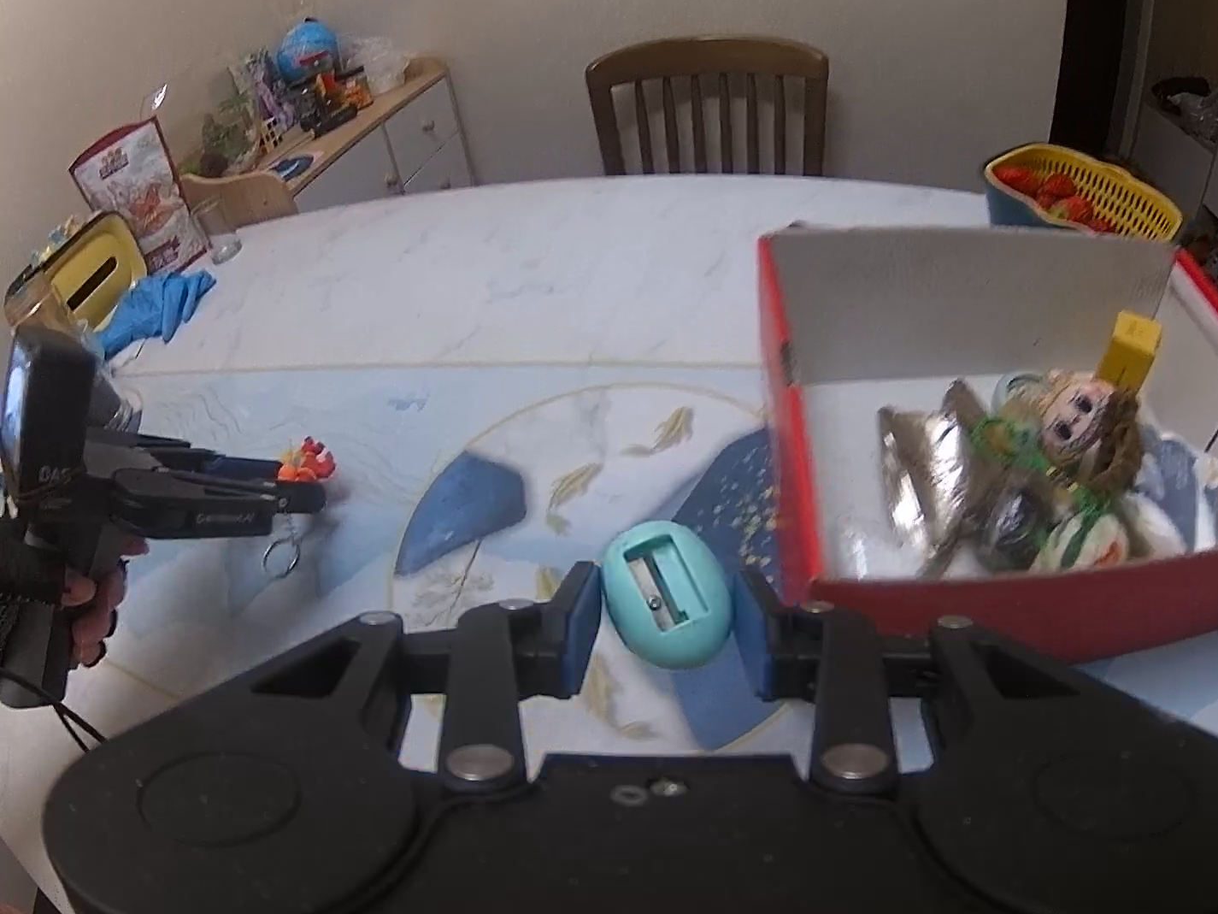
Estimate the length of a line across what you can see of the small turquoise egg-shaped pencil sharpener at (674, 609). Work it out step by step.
Physical size ~ 3.4 cm
Opposite edges: (633, 527), (701, 663)
Apparent size = sqrt((701 - 633)**2 + (663 - 527)**2) = 152 px
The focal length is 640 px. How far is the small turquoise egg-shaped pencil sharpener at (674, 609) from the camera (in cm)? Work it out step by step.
Distance from the camera = focal length * physical size / apparent size = 640 * 3.4 / 152 = 14.3 cm
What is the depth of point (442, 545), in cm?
34.2
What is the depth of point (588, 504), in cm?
35.4
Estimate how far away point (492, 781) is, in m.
0.053
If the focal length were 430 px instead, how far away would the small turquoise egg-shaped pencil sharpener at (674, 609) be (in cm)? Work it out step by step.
Distance from the camera = focal length * physical size / apparent size = 430 * 3.4 / 152 = 9.6 cm
